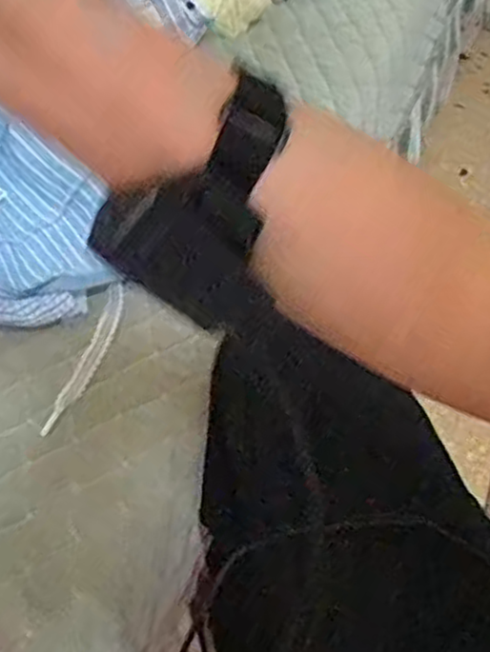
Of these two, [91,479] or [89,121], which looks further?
[91,479]

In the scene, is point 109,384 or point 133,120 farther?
point 109,384

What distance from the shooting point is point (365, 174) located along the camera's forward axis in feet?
0.968

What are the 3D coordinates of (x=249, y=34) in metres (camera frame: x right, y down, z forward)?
(0.006, -0.383, 0.914)

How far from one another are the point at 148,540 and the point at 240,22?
2.137 feet

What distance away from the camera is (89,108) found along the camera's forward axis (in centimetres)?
25.7

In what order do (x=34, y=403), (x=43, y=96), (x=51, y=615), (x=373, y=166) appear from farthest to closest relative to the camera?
(x=34, y=403) > (x=51, y=615) > (x=373, y=166) > (x=43, y=96)

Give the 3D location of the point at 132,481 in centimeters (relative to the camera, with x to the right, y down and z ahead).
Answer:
(-8.6, 11.8, 56.7)

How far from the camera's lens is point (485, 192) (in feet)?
4.449

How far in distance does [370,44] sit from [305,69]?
0.096m

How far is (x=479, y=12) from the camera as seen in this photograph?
1427 mm

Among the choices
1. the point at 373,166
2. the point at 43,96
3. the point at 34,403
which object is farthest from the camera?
the point at 34,403

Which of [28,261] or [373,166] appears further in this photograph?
[28,261]

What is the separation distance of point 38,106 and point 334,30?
2.492 feet

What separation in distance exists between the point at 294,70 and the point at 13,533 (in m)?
0.635

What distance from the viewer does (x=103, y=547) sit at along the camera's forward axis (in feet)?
1.777

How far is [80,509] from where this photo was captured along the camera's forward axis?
1.790ft

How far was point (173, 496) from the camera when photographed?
1.914 feet

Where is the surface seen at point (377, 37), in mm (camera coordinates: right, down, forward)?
(173, -377, 915)

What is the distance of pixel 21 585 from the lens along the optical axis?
51.1cm

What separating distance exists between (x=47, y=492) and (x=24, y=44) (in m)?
0.390

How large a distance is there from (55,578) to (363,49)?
712 millimetres

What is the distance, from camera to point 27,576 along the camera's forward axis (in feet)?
1.691
